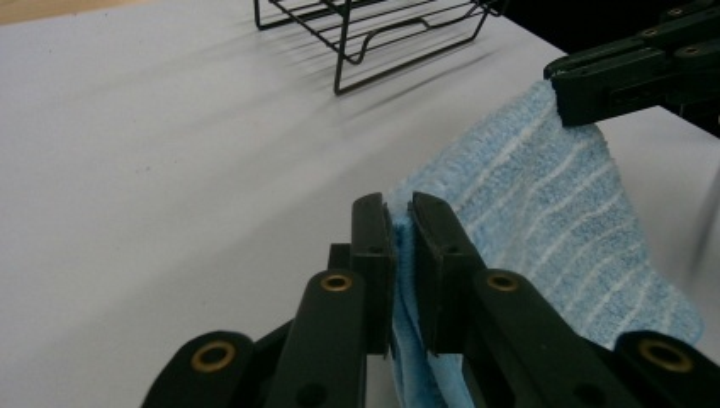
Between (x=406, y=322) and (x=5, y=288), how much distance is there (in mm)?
183

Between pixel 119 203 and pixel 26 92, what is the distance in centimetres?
11.2

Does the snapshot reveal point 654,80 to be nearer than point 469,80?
Yes

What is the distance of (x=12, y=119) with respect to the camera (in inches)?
8.51

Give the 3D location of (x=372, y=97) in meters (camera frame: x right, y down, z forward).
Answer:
(0.010, -0.086, 0.296)

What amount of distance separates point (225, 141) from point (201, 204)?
0.169 feet

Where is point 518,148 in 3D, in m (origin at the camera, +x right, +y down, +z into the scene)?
(0.057, -0.020, 0.133)

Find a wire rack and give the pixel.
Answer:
(374, 29)

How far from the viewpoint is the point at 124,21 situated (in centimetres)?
29.3

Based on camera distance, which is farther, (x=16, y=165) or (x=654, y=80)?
(x=16, y=165)

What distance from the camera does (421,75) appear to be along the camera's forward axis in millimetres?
329

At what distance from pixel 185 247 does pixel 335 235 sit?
3.10 inches

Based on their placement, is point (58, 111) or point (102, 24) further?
point (102, 24)

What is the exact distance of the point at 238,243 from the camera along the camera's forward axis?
0.644 ft

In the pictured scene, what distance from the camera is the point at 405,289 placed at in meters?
0.092

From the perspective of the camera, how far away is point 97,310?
164 mm

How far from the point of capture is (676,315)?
0.662 ft

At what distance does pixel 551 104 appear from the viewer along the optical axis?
0.521ft

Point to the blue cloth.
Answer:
[544, 211]
